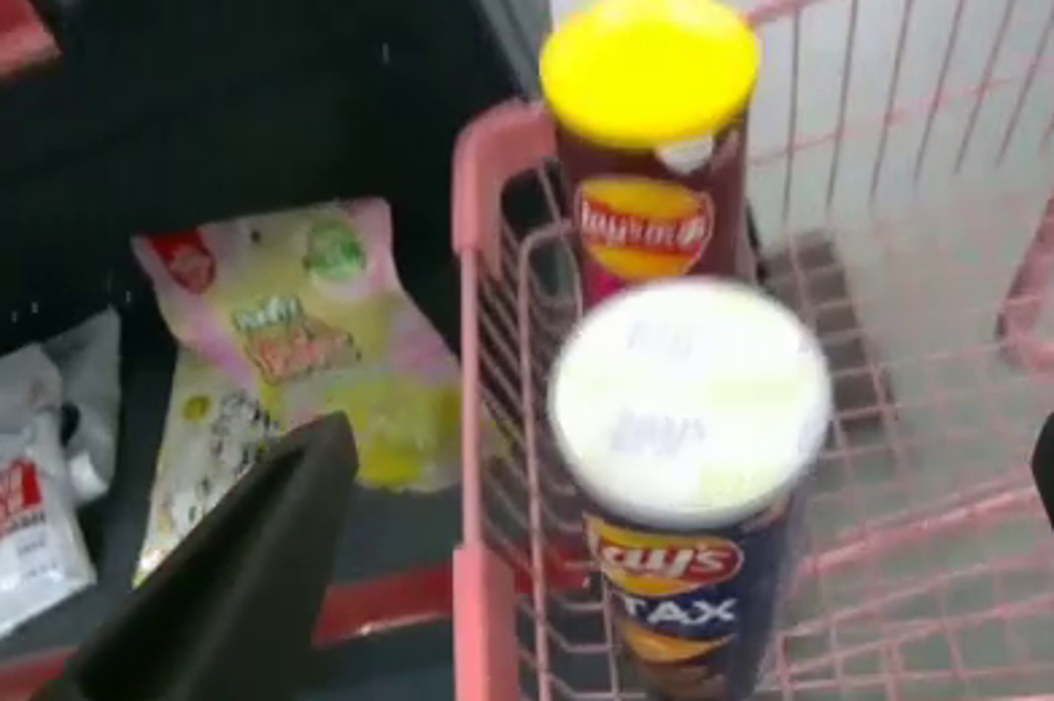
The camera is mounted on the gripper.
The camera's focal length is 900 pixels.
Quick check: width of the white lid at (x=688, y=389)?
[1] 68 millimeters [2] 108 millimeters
[1]
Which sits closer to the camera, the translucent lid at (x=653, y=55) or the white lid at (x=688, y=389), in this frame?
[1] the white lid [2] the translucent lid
[1]
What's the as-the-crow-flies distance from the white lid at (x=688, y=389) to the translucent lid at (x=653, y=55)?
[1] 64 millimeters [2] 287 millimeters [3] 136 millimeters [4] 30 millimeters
[3]
